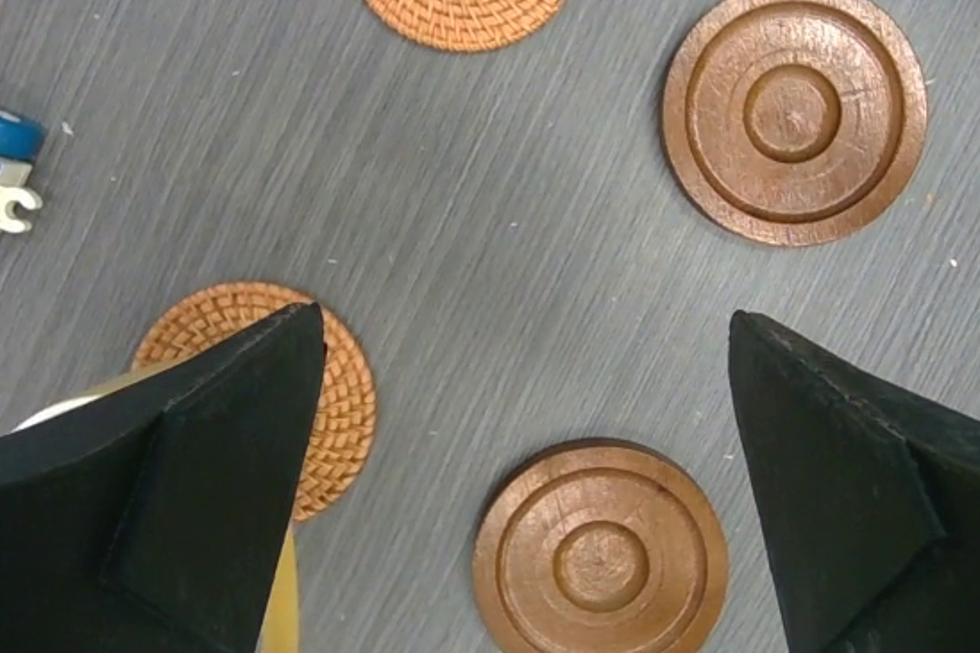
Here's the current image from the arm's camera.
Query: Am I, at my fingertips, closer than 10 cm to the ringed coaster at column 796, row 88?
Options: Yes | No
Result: No
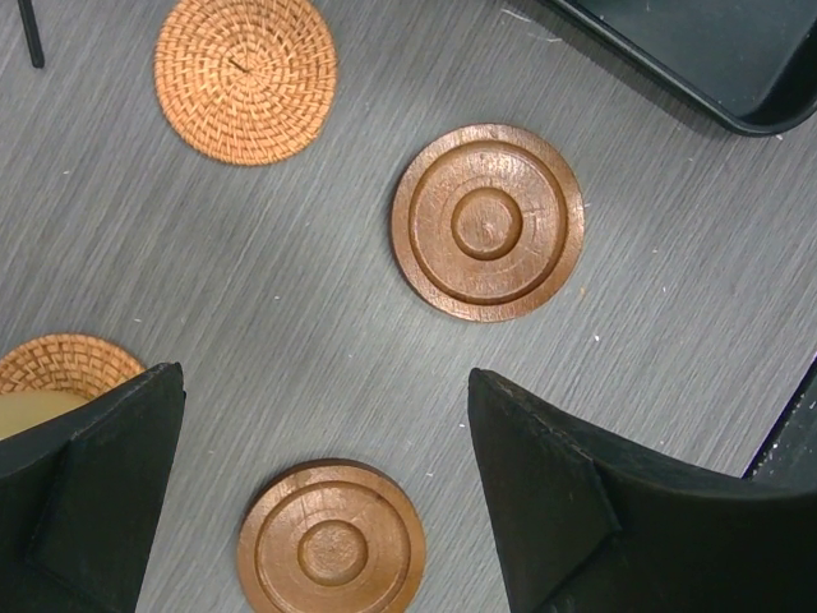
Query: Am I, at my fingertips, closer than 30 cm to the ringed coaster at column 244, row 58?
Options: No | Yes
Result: Yes
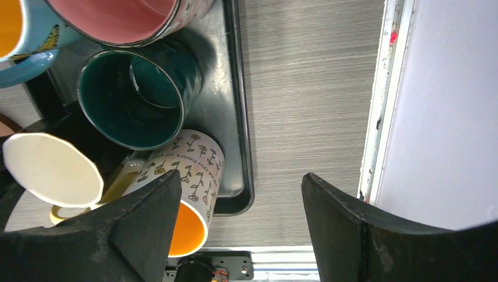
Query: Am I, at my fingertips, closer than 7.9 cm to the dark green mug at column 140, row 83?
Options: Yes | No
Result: No
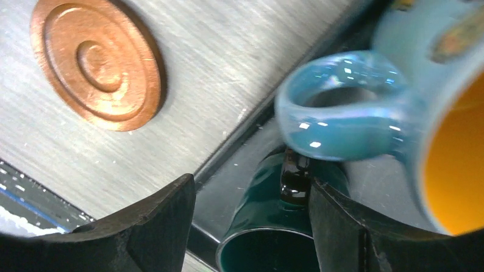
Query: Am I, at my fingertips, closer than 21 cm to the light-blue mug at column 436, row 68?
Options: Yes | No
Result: Yes
